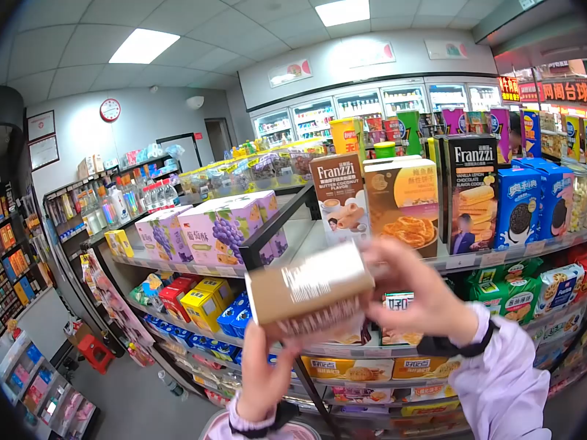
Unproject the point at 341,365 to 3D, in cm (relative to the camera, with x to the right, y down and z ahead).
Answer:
(11.2, 34.7, 44.9)

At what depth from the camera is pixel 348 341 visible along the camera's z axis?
39.7 centimetres

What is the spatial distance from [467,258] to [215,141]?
13.665 feet

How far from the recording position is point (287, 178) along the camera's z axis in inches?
34.33

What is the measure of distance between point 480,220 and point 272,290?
1.074ft

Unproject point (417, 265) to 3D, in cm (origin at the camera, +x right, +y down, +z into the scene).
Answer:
(10.8, 4.0, 17.4)

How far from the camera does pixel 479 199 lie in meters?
0.255

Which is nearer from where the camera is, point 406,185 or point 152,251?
point 406,185

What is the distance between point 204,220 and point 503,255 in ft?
1.889

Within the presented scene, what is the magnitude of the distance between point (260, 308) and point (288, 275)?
0.032 metres

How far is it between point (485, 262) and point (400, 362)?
0.295 m

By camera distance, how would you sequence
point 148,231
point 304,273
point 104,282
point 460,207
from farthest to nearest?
point 104,282 > point 148,231 > point 460,207 > point 304,273

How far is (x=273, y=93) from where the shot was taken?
3.042m

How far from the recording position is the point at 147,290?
644 mm

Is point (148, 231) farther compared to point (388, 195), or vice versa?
point (148, 231)

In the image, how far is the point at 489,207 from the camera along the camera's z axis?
0.824 ft

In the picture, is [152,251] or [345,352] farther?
[152,251]

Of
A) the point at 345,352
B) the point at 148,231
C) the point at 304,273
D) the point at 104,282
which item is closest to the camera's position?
the point at 304,273

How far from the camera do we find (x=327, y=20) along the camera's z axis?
1.828 m

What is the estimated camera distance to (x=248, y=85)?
3145 mm

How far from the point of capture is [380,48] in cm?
224.3

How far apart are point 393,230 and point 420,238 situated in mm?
48

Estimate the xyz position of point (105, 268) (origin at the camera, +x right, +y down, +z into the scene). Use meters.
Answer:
(-0.807, 0.210, 0.698)
